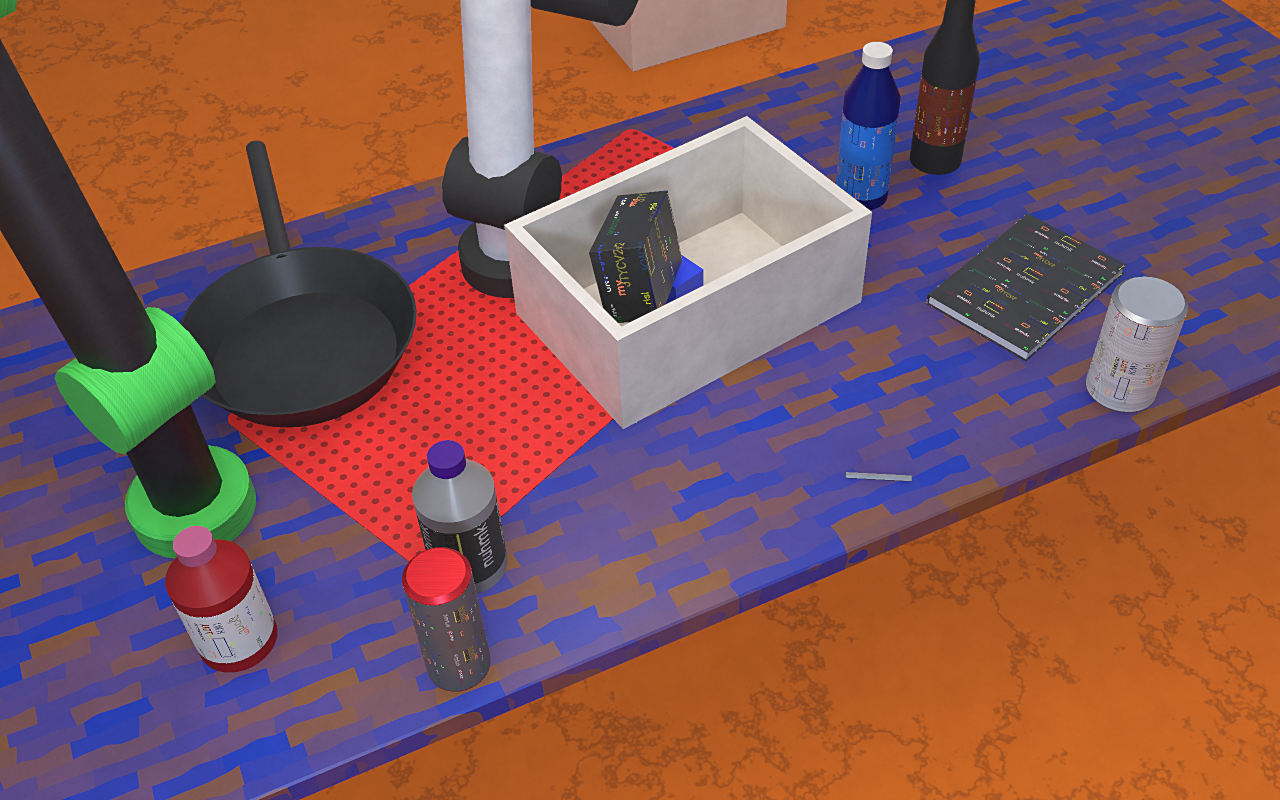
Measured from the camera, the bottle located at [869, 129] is 140 cm away.
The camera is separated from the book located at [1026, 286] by 137 cm.
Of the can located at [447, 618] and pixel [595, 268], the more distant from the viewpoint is pixel [595, 268].
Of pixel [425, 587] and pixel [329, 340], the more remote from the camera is pixel [329, 340].
